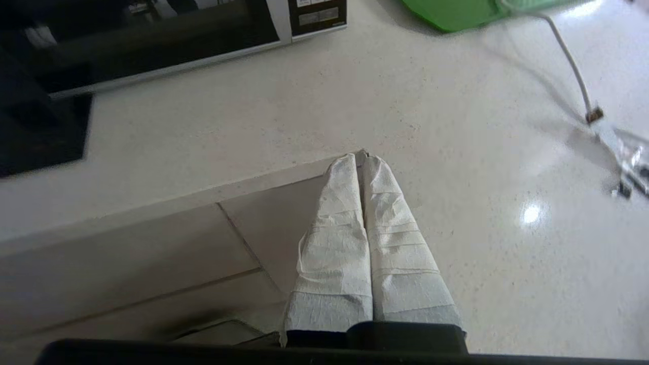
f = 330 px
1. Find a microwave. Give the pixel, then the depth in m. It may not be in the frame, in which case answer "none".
(203, 30), 0.495 m
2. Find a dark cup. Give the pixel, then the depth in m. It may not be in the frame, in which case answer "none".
none
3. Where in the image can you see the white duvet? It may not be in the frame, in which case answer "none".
none
